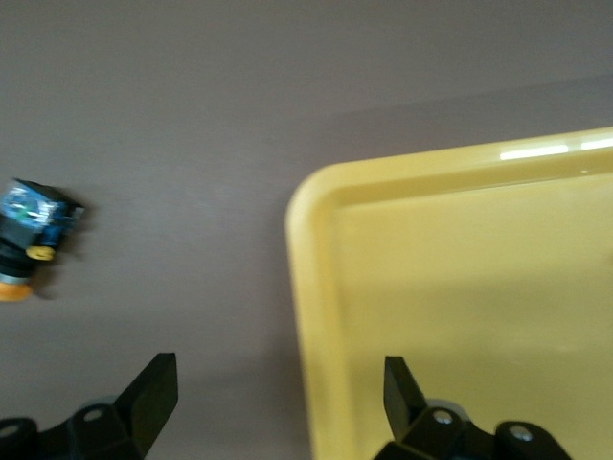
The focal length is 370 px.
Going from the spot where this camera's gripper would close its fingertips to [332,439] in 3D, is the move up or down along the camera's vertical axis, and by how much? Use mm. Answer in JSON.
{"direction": "down", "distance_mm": 71}

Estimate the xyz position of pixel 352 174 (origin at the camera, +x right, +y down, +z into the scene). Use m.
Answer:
(0.026, -0.034, 0.221)

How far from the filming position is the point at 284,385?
0.252 metres

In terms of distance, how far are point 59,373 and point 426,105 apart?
0.321 m

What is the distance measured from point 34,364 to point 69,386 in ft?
0.103

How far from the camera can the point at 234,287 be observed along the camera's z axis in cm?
25.7

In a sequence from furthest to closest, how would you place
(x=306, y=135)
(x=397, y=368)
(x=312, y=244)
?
(x=306, y=135) > (x=312, y=244) > (x=397, y=368)

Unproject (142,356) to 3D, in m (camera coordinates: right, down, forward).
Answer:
(-0.119, 0.089, 0.262)

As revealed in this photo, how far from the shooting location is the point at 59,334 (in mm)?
267

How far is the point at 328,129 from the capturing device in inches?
9.94

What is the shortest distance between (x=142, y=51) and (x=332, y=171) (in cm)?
17.0

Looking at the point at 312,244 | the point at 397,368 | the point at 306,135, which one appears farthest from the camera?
the point at 306,135

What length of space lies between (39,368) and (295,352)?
18.9 cm

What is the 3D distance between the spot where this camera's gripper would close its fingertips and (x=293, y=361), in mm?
92

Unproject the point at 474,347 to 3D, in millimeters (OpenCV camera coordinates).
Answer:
(108, 75, 239)

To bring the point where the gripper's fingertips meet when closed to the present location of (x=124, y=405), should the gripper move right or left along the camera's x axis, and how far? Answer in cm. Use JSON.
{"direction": "left", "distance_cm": 4.6}

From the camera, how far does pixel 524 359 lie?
0.237 meters

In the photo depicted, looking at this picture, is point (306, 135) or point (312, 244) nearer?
point (312, 244)

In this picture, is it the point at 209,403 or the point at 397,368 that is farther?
the point at 209,403

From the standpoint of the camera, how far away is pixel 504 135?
242 mm

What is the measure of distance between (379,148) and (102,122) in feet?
0.657

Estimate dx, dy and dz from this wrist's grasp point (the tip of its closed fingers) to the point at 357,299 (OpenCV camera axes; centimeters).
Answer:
(4.3, -1.5, 8.2)

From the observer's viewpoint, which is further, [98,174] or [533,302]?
[98,174]

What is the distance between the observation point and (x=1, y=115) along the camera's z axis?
27.4 centimetres

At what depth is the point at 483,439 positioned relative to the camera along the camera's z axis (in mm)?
103

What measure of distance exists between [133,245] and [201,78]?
129 millimetres

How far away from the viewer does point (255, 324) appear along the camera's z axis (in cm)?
25.5
